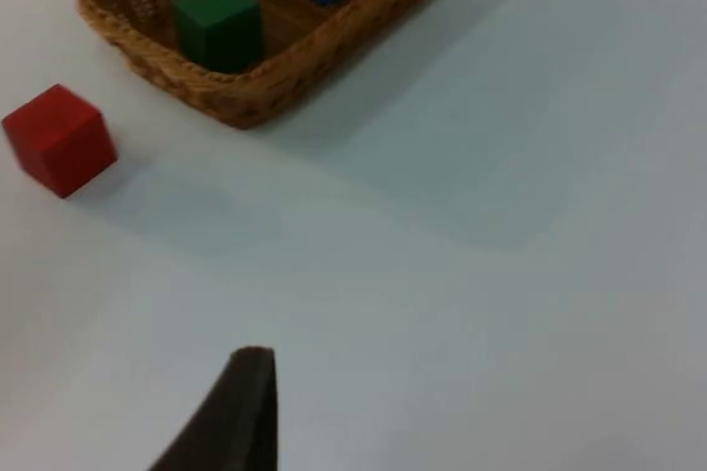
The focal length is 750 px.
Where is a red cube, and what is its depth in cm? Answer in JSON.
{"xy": [59, 138], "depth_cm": 50.0}
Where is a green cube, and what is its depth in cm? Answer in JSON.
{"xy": [219, 24], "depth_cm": 54.8}
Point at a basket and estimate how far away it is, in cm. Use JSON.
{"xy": [249, 98], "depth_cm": 50.3}
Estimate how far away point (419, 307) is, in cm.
45.3
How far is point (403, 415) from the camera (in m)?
0.41
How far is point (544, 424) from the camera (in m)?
0.40
